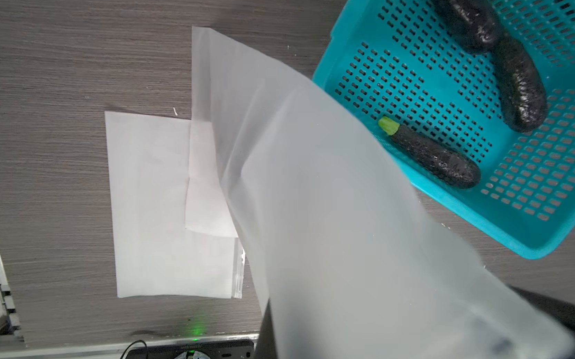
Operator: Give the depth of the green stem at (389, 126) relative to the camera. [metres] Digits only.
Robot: 0.308
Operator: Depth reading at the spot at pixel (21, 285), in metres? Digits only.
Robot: 0.322
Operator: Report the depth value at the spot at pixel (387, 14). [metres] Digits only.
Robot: 0.282
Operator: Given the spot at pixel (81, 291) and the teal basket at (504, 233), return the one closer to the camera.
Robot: teal basket at (504, 233)
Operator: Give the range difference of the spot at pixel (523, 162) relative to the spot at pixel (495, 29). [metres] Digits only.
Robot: 0.064
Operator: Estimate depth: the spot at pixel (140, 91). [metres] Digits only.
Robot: 0.275
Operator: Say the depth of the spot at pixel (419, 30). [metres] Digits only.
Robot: 0.292
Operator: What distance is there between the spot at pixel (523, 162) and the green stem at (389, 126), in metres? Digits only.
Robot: 0.202
